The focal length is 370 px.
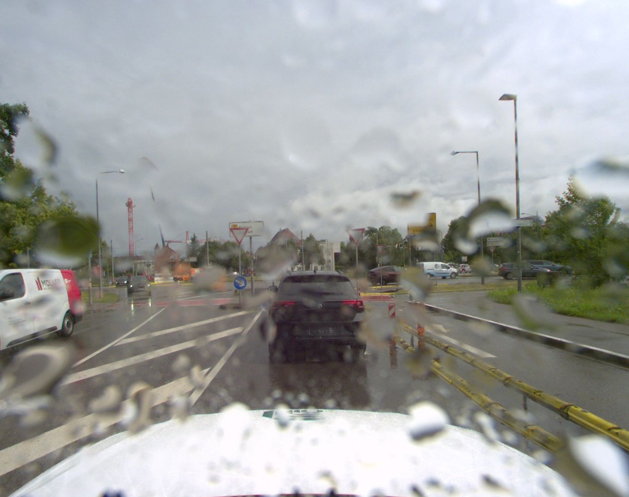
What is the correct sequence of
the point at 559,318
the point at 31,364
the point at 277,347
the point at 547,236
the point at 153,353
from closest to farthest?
the point at 277,347, the point at 153,353, the point at 31,364, the point at 559,318, the point at 547,236

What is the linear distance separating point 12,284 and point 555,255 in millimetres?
21792

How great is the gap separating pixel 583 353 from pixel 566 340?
61 cm

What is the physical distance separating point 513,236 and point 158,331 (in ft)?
247

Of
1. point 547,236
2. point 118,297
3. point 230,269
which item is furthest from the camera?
point 118,297

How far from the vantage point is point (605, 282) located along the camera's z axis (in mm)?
18529

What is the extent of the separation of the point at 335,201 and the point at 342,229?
3.98 feet

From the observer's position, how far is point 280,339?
19.8 feet

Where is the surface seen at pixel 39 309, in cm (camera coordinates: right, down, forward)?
(-655, 143, 821)

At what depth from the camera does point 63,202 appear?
1189 inches

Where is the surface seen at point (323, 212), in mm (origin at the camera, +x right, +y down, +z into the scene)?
(258, -1508, 16024)

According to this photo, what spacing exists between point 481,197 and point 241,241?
19.5 meters

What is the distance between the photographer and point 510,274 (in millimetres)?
35763

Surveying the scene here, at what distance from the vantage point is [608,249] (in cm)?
1833

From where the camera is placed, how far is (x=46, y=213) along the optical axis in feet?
92.2

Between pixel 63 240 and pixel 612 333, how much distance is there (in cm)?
3529

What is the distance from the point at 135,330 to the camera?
34.0 ft

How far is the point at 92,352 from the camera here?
7.33 meters

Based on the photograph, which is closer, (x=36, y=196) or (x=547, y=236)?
(x=547, y=236)

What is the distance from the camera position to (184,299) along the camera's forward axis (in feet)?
76.2

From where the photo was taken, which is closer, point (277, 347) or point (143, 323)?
point (277, 347)

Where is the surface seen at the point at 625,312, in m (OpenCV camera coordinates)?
(7.47, 1.57, 9.53)

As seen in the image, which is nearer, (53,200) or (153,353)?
(153,353)
